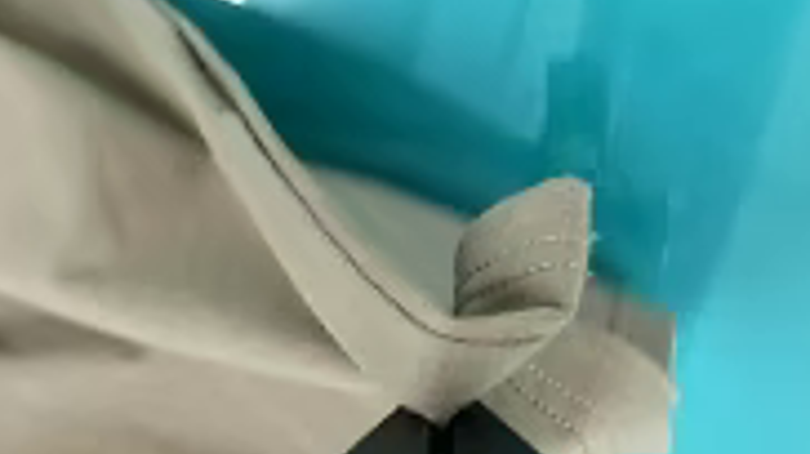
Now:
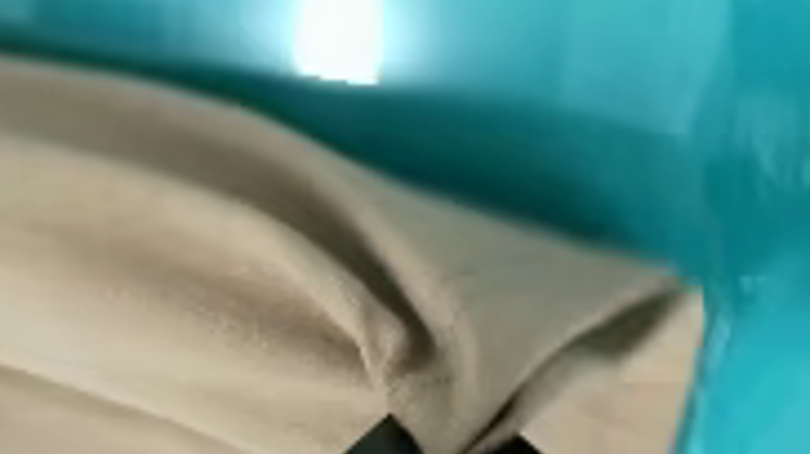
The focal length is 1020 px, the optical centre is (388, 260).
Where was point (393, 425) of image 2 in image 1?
on the gripper
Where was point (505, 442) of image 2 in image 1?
on the gripper
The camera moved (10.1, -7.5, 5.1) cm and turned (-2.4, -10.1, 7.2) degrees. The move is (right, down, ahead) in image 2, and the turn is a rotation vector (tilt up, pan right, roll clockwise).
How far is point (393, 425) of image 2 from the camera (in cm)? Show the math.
Match in image 1: it moves with the camera, so can't triangulate
Depth by eye ≈ 14.9 cm
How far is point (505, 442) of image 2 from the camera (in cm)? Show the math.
Match in image 1: it moves with the camera, so can't triangulate
Depth by eye ≈ 14.2 cm
